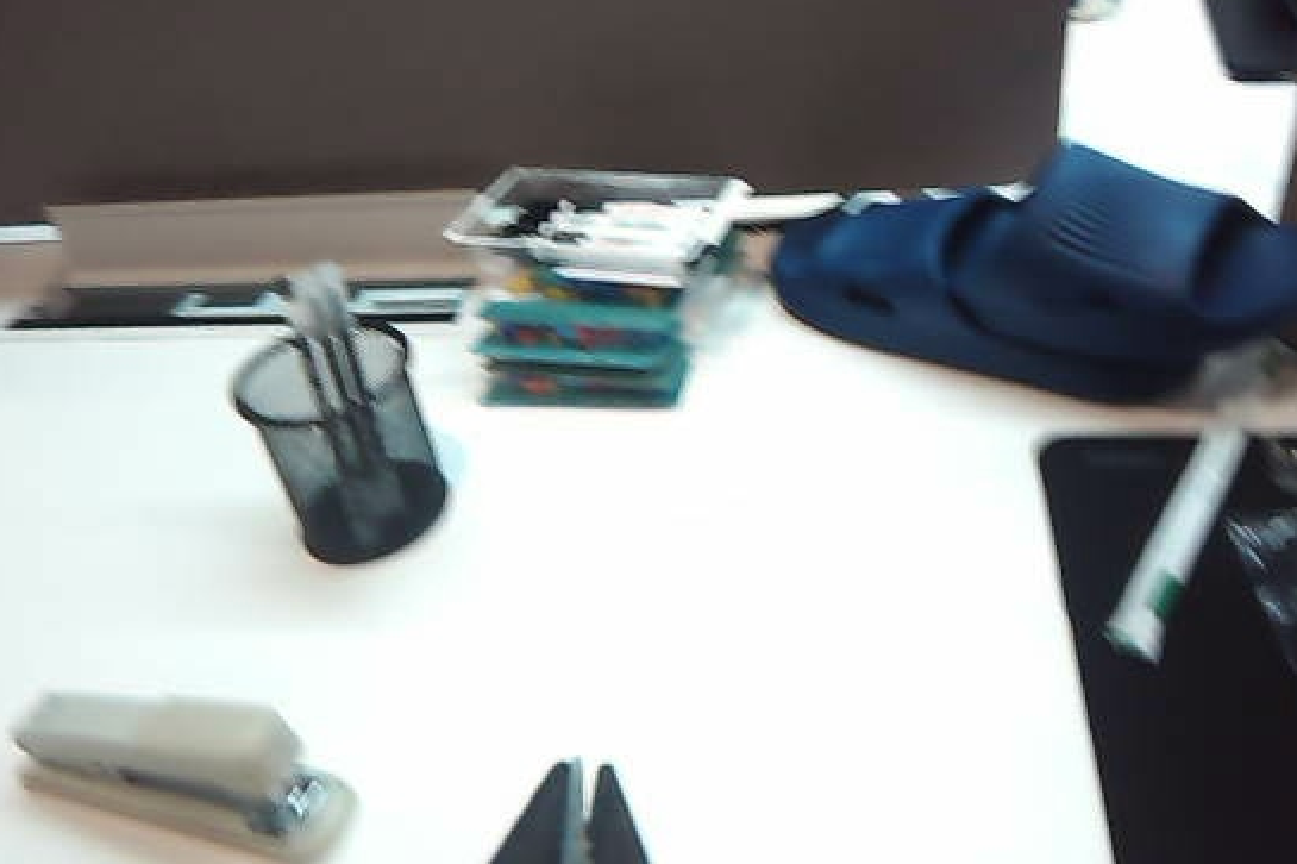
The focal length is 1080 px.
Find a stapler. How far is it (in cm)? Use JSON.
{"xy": [208, 767], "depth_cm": 42.2}
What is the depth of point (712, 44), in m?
0.748
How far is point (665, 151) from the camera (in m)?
0.804
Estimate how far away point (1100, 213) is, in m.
0.578
